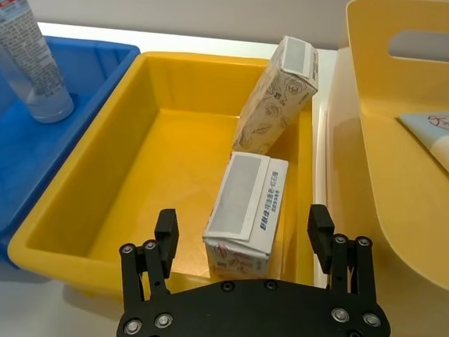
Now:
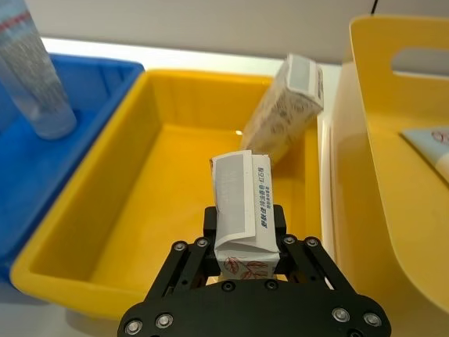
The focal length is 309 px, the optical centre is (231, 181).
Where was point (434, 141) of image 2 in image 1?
[430, 125]
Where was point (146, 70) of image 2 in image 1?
[142, 53]
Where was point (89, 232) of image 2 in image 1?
[86, 212]
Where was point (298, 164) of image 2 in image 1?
[292, 146]
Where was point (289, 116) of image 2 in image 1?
[284, 97]
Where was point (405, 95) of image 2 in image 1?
[402, 79]
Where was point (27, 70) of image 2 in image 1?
[22, 52]
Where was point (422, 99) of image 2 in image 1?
[419, 83]
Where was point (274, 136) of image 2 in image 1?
[269, 118]
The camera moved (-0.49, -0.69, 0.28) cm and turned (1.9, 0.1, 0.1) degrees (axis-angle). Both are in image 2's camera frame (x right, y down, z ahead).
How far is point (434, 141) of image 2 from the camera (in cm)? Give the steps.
Same point in image 1: (430, 125)
Lens distortion: small
Corrected for the turn = (430, 125) rotated by (-1.9, -0.1, -0.1) degrees = (428, 135)
Shift in x = 428 - 434 = -6 px, too small to triangulate
Depth by eye ~ 32.5 cm
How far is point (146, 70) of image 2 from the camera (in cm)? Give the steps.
Same point in image 1: (142, 53)
Lens distortion: small
Corrected for the turn = (142, 53) rotated by (-1.9, -0.1, -0.1) degrees = (142, 65)
Shift in y = 65 - 70 = -5 px, too small to triangulate
Depth by eye ~ 30.7 cm
